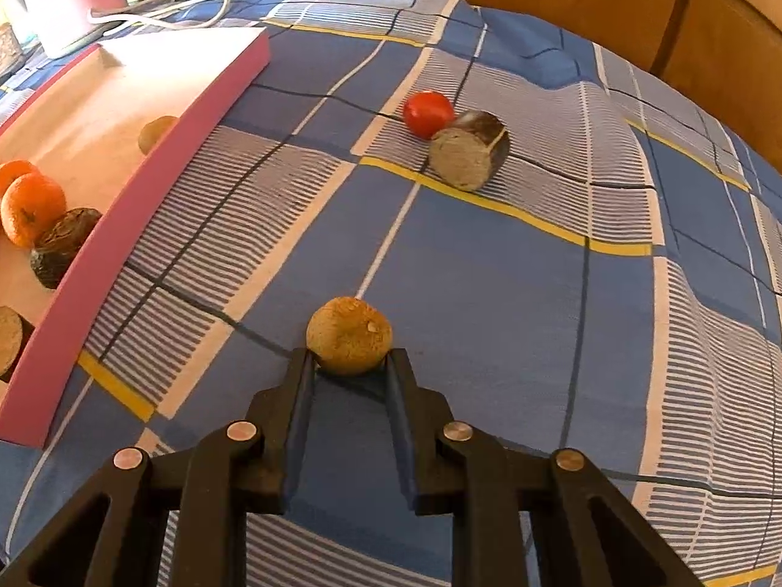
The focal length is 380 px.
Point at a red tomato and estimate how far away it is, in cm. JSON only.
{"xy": [427, 114], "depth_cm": 19.3}
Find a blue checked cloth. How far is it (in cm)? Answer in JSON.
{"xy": [510, 273], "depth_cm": 15.2}
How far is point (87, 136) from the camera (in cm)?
21.2
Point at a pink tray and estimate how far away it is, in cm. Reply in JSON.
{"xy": [210, 108], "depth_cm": 19.7}
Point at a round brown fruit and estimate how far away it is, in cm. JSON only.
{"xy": [350, 334], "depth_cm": 11.4}
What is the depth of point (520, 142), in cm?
20.6
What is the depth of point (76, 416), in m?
0.109
